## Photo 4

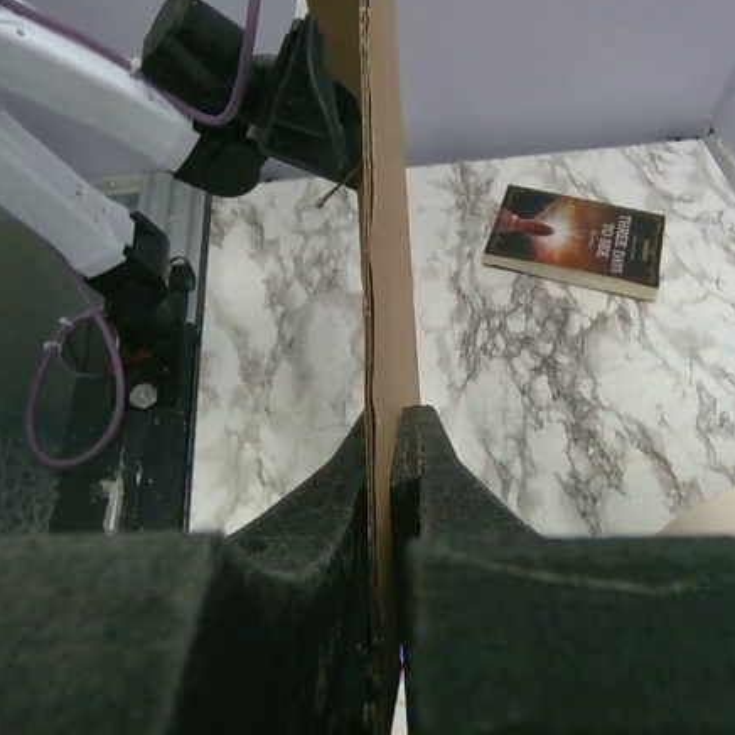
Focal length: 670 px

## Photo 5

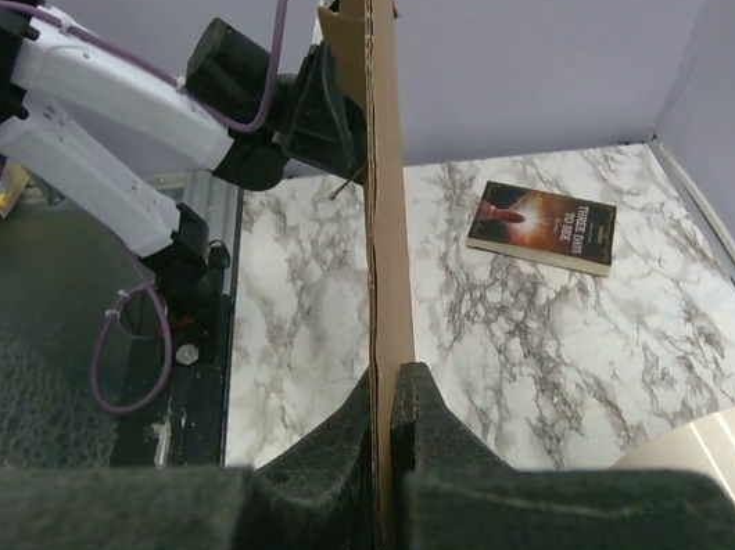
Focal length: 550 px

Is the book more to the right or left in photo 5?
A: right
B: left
A
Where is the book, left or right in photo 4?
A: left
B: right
B
